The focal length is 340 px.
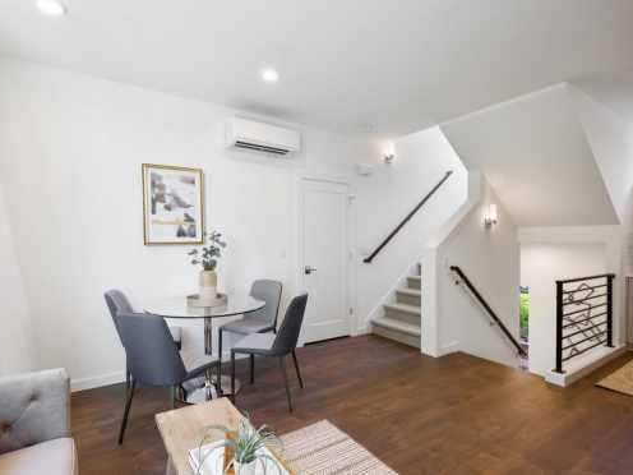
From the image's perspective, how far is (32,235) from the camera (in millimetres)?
2597

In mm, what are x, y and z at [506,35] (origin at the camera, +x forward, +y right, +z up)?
(2357, 1281, 1375)

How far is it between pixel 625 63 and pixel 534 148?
108 centimetres

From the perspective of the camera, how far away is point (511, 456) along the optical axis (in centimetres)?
211

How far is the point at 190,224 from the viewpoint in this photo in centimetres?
330

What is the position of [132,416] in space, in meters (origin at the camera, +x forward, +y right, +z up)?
(2.41, -1.36, -1.32)

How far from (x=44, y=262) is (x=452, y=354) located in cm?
412

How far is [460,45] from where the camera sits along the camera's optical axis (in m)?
2.47

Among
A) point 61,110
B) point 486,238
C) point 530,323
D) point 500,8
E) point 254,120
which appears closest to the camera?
point 500,8

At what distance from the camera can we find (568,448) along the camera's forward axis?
220cm

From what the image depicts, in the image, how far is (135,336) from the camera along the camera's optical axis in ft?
6.56

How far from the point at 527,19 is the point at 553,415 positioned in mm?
2764

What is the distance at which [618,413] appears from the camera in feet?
8.71

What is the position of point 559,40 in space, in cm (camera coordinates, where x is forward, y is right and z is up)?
(243, 168, 137)

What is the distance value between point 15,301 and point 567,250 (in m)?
6.48

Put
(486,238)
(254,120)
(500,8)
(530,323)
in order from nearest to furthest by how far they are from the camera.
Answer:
1. (500,8)
2. (254,120)
3. (486,238)
4. (530,323)

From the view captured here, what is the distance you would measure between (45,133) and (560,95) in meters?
4.46

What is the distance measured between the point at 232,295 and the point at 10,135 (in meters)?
2.21

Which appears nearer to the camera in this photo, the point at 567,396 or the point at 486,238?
the point at 567,396

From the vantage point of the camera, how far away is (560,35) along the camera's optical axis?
2.37m

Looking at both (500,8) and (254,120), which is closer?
(500,8)

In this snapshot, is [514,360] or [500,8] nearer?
[500,8]

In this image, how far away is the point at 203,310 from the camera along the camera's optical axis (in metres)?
2.47
